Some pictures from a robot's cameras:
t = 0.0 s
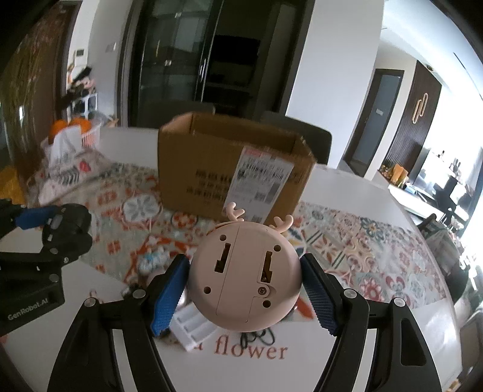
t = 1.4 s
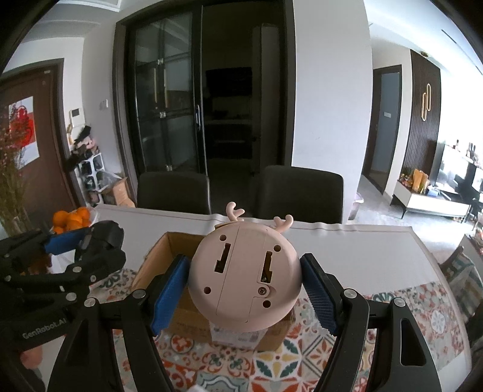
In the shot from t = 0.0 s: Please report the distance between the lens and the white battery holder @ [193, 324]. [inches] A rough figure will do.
7 inches
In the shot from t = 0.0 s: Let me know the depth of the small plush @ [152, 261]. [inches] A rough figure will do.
9 inches
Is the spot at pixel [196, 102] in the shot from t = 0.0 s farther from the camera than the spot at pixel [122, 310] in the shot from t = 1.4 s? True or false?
true
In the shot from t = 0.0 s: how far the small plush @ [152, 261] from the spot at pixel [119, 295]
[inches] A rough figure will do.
3 inches
